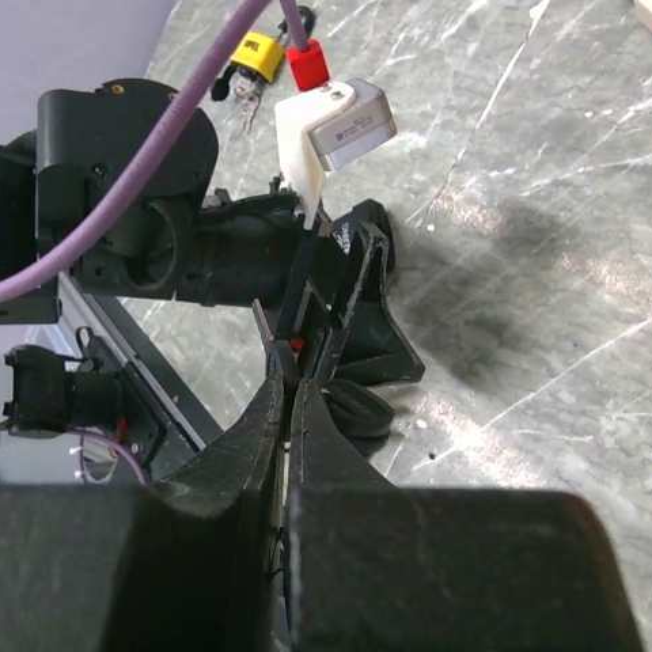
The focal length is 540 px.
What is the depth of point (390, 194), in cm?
42.1
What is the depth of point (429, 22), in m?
0.419
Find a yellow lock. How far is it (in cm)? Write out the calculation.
Pixel: (261, 53)
Opposite edges: (251, 69), (270, 36)
Span in the image = √((270 − 251)² + (69 − 36)²) = 38 px
Physical span ≈ 3.7 cm
Depth = focal length × physical span / span in the image = 540 × 3.7 / 38 = 52.6 cm
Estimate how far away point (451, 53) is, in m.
0.403
